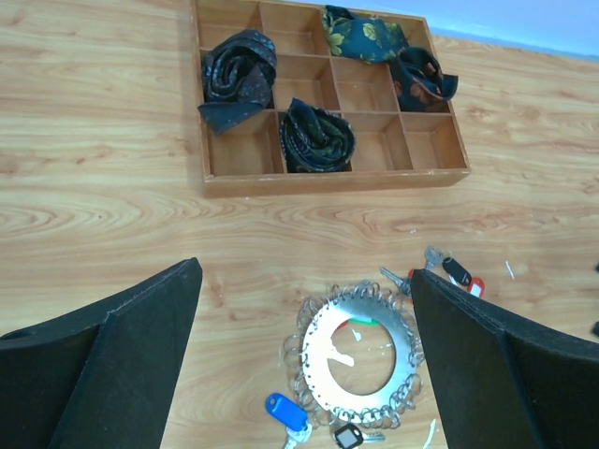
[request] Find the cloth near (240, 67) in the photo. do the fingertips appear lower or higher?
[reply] lower
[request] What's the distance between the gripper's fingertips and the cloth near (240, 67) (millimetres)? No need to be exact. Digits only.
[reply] 334
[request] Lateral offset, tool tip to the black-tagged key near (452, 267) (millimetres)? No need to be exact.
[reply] 191 to the right
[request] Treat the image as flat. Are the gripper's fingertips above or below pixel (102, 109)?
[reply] below
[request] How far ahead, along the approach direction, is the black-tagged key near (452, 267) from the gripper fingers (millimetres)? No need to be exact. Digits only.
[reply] 193
